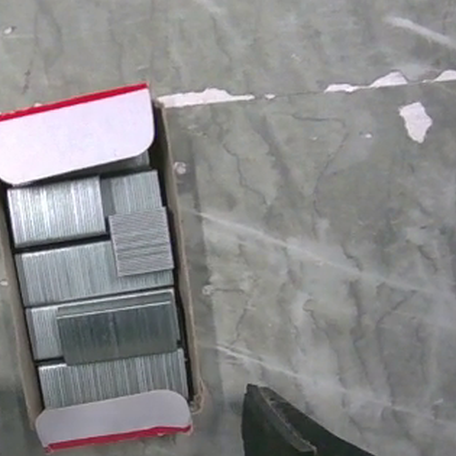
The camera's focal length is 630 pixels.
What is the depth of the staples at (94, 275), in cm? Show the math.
Actual size ≈ 1.2 cm
Edge pixels: (89, 243), (98, 296)
Size in the image = √((98 − 89)² + (296 − 243)²) = 54 px
Depth = focal length × actual size / size in the image = 630 × 1.2 / 54 = 14.0 cm
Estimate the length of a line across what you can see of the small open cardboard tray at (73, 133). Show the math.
Actual size ≈ 7.7 cm
Edge pixels: (70, 100), (121, 439)
Size in the image = √((121 − 70)² + (439 − 100)²) = 343 px
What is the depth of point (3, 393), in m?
0.156
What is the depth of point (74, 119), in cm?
12.7
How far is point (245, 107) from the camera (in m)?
0.141
